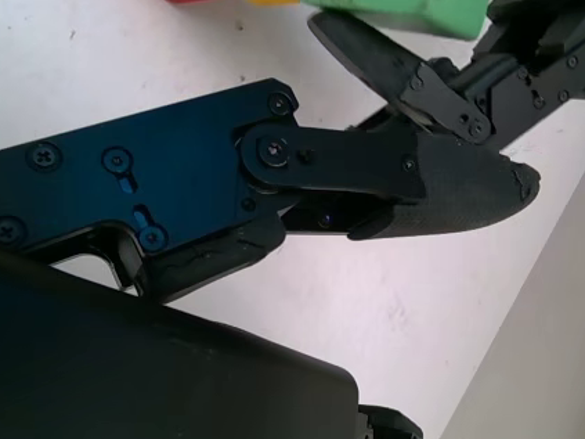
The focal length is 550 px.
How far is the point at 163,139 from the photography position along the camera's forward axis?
0.281ft

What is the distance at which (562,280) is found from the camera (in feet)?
3.176

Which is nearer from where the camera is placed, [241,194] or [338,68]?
[241,194]

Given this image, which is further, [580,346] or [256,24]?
[580,346]

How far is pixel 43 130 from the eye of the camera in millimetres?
230

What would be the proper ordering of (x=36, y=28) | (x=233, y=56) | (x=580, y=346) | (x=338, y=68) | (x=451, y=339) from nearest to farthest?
(x=36, y=28) → (x=233, y=56) → (x=338, y=68) → (x=451, y=339) → (x=580, y=346)

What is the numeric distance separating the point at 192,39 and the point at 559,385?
0.831 meters

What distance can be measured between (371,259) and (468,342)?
0.858 feet

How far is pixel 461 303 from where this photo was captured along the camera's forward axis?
23.11 inches

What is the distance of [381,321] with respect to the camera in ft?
1.546

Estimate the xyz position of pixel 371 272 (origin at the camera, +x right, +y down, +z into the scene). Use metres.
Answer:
(0.064, 0.043, 0.441)

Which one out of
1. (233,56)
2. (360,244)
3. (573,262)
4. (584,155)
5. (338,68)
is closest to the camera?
(233,56)

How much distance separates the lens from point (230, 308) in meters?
0.334

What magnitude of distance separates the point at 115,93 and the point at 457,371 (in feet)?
1.694

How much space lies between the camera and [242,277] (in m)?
0.335

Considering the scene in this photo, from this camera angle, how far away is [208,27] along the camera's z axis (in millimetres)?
278

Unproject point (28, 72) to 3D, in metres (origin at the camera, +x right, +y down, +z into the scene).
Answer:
(-0.105, -0.058, 0.222)

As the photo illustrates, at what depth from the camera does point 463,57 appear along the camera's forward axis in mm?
473

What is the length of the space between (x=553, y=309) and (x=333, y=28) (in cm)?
89.7

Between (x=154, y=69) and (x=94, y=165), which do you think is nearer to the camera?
(x=94, y=165)

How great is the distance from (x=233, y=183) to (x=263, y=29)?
237 mm

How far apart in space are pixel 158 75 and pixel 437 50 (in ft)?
0.862

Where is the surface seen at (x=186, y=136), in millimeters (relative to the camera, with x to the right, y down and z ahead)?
(-17, -13, 87)
